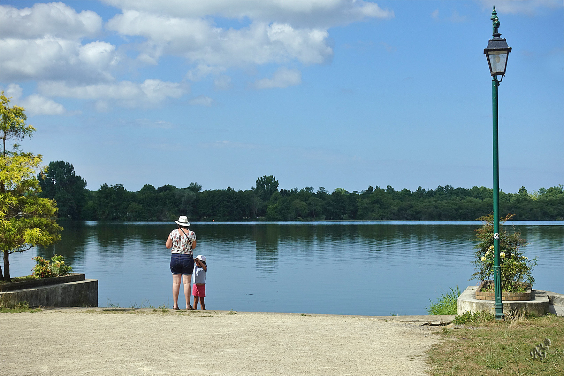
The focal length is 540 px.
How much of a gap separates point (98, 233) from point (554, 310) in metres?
58.7

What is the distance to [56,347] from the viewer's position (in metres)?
7.20

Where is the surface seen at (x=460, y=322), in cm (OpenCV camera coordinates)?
(297, 225, 908)

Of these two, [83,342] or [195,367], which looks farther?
[83,342]

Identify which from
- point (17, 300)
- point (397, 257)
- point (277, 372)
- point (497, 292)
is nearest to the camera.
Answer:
point (277, 372)

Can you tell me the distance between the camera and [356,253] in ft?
123

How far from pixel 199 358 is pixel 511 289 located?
20.5 feet

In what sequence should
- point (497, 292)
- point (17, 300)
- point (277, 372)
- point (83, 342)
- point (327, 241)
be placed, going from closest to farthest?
point (277, 372)
point (83, 342)
point (497, 292)
point (17, 300)
point (327, 241)

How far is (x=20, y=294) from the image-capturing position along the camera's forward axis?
11.1 meters

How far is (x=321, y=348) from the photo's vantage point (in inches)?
286

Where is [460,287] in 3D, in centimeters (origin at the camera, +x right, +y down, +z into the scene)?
(742, 413, 2267)

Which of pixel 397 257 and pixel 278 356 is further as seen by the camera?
pixel 397 257

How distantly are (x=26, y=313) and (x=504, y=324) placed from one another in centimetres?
849

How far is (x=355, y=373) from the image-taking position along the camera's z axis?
6.05 meters

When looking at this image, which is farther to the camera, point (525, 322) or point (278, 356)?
point (525, 322)

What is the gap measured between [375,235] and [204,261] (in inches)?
1967

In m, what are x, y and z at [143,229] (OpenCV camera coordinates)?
(-19.18, 5.70, 75.19)

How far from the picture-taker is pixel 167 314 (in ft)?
33.5

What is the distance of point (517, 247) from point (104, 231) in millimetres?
62188

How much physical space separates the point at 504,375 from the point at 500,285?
3.85 m

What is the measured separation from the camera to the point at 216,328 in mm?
8750

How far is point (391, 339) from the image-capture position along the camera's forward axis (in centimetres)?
786

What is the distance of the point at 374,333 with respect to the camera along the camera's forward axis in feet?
27.5
